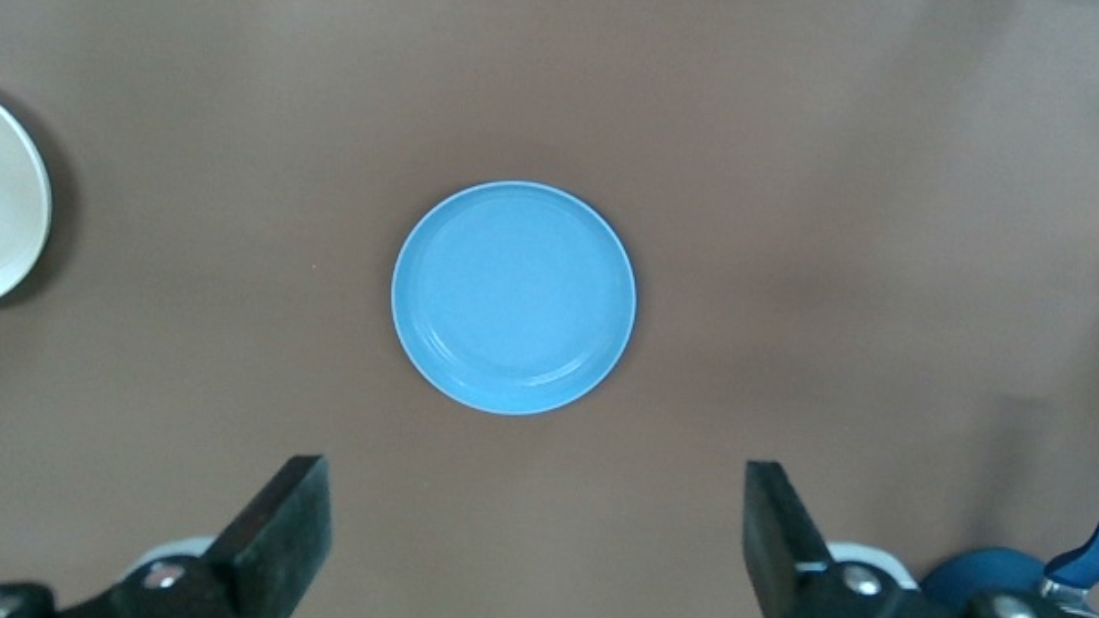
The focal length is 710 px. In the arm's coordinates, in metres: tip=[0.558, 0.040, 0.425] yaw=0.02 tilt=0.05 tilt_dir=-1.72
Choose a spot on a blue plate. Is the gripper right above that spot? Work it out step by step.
Blue plate: at (514, 304)
Where the gripper would land: (575, 210)
Gap right in the picture ≈ -0.053 m
Gap up in the picture ≈ -0.081 m
Picture right, in the arm's axes = (cos(yaw), sin(yaw)) = (cos(0.02), sin(0.02)) = (1.000, 0.020)
Picture up, in the arm's axes = (-sin(yaw), cos(yaw)) = (-0.020, 1.000)
Move = gap right × picture right + gap up × picture up = -0.053 × (1.000, 0.020) + (-0.081) × (-0.020, 1.000) = (-0.051, -0.082) m
Target = tip + move = (0.558, 0.040) + (-0.051, -0.082) = (0.507, -0.042) m
Distance to move = √((-0.051)² + (-0.082)²) = 0.097 m
Lined up (within 0.02 m)? 0.097 ≥ 0.02, so no
